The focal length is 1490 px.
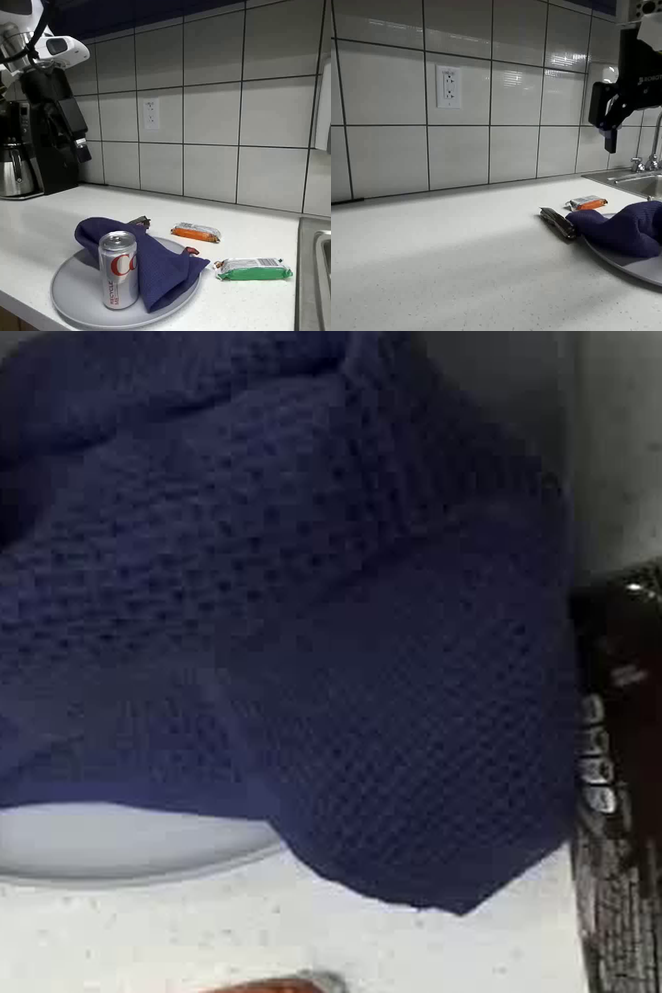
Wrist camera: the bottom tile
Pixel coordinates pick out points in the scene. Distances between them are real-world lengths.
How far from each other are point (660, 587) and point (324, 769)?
0.09m

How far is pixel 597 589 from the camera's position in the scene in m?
0.37

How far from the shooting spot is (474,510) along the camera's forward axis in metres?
0.28

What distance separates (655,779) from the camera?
0.38 metres

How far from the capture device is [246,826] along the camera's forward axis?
1.344ft

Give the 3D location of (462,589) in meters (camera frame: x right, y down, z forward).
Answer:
(0.026, -0.015, 0.321)

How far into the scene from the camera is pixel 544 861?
16.83 inches

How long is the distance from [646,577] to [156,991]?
20.2 centimetres

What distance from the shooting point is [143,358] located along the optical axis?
310mm

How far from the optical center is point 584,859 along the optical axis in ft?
1.31

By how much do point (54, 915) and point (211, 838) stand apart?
0.07 metres

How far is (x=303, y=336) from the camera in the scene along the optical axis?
0.924 feet

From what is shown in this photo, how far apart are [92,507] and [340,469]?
47 mm

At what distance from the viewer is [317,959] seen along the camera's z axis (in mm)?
453

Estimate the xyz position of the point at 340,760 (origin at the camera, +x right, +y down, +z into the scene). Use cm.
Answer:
(0.1, 2.4, 36.0)

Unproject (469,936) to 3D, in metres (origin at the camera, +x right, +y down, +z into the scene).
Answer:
(0.039, 0.080, 0.444)
